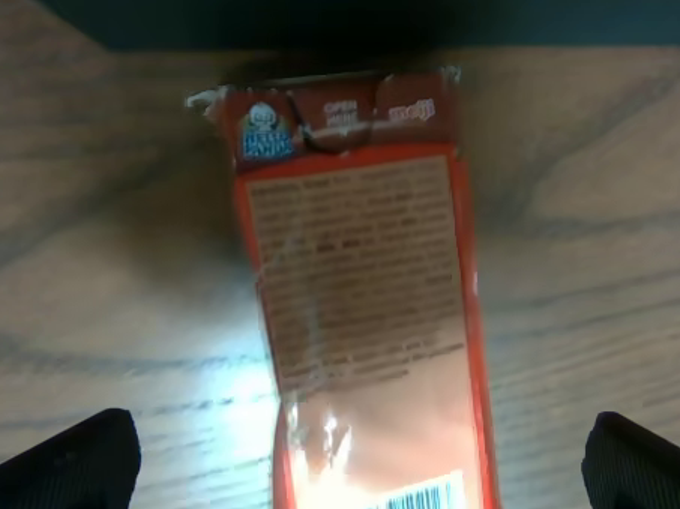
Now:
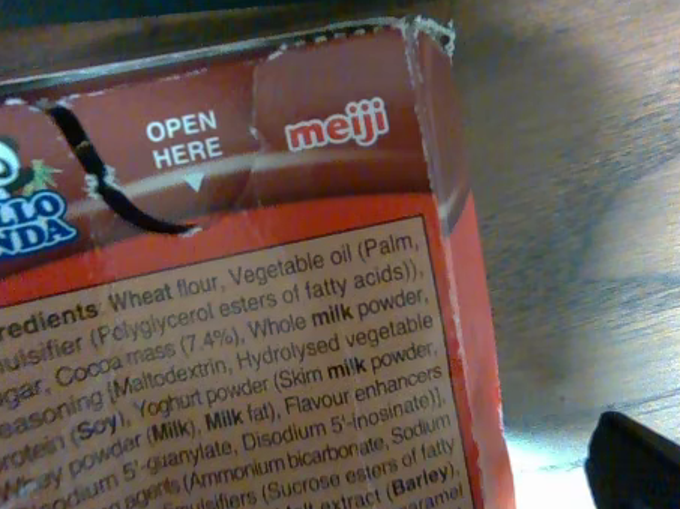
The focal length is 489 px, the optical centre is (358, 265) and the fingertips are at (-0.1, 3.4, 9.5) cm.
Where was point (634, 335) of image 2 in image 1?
[556, 255]
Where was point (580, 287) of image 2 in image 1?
[525, 223]
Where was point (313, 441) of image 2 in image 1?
[392, 255]
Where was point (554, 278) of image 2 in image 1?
[510, 216]
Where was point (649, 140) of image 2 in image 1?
[563, 140]
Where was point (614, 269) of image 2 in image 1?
[544, 213]
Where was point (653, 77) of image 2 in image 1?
[566, 103]
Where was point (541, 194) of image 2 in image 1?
[503, 165]
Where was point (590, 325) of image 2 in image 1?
[530, 246]
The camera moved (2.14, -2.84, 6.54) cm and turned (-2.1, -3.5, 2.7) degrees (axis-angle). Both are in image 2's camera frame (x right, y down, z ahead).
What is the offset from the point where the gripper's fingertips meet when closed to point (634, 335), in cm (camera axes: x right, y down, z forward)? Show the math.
In image 1: (556, 255)
Lens distortion: small
With the camera's turn undone = (556, 255) rotated by (2.1, 3.5, -2.7) degrees = (591, 226)
Parallax in y = 226 - 335 = -109 px
Pixels from centre = 226 - 265 = -39 px
Depth = (focal length * move down - pixels from centre * move ahead) / parallax = (489 * (-2.84) - (-39) * 6.54) / (-109) = (-1388.76 - (-255.06)) / (-109) = -1133.7 / (-109) = 10.4 cm
Right of the camera = (x - centre x) * depth / focal length = (634 - 358) * 10.4 / 489 = 5.9 cm
Down from the camera = (y - centre y) * depth / focal length = (335 - 265) * 10.4 / 489 = 1.5 cm
From the fingertips = (right, down, depth) - fingertips = (5.9, 1.5, 10.4) - (-0.1, 3.4, 9.5) = (6.0, -1.9, 0.9) cm
Would the fingertips close on that exact spot? no
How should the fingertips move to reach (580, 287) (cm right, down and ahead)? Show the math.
In image 1: (525, 223)
Lens distortion: small
With the camera's turn undone = (525, 223) rotated by (2.1, 3.5, -2.7) degrees = (557, 195)
Parallax in y = 195 - 287 = -92 px
Pixels from centre = 195 - 265 = -70 px
Depth = (focal length * move down - pixels from centre * move ahead) / parallax = (489 * (-2.84) - (-70) * 6.54) / (-92) = (-1388.76 - (-457.8)) / (-92) = -930.96 / (-92) = 10.1 cm
Right of the camera = (x - centre x) * depth / focal length = (580 - 358) * 10.1 / 489 = 4.6 cm
Down from the camera = (y - centre y) * depth / focal length = (287 - 265) * 10.1 / 489 = 0.5 cm
From the fingertips = (right, down, depth) - fingertips = (4.6, 0.5, 10.1) - (-0.1, 3.4, 9.5) = (4.7, -2.9, 0.6) cm
Would the fingertips close on that exact spot? no
